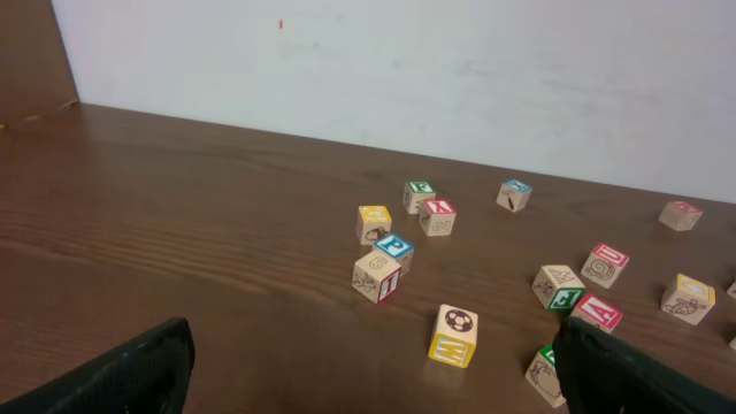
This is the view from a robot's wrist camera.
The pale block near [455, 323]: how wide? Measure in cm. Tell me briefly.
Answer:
I'd put it at 3.1 cm.
